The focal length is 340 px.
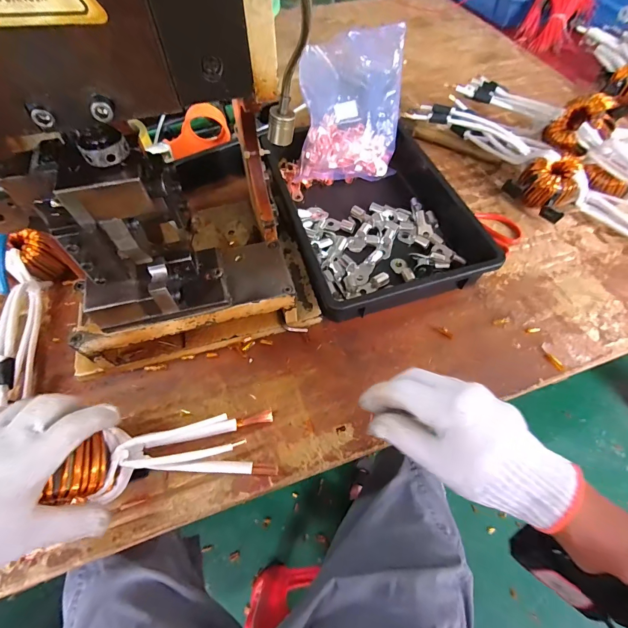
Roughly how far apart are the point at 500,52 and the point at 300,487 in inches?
51.13

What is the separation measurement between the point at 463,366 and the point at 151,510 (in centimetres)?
38.8

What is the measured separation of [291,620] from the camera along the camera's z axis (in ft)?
1.32

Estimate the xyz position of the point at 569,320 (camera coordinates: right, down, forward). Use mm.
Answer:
(350, 9, 469)

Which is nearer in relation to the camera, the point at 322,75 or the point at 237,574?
the point at 322,75

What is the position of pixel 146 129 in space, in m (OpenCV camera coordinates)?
(-0.293, -0.323, 0.599)

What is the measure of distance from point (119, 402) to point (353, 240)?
1.272ft

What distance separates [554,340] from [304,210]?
40.2cm

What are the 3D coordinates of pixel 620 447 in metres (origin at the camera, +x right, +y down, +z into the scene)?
(1.026, 0.447, 1.146)

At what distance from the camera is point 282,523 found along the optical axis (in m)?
0.97

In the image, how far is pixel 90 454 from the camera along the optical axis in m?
0.31

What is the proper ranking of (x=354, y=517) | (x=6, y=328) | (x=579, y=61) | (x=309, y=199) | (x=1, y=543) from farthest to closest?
(x=579, y=61) → (x=309, y=199) → (x=354, y=517) → (x=6, y=328) → (x=1, y=543)

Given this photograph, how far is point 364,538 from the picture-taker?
19.87 inches

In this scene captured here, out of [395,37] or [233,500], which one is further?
[395,37]

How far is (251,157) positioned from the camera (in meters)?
0.41

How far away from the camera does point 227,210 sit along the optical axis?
0.56 metres

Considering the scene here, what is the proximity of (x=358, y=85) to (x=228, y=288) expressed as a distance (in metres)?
0.40

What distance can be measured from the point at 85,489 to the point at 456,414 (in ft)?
1.01

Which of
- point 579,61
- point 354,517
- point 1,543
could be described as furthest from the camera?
point 579,61

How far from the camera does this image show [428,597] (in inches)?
16.24

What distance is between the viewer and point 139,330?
1.215ft

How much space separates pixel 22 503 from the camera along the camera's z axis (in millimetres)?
248

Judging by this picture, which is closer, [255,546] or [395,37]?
[395,37]
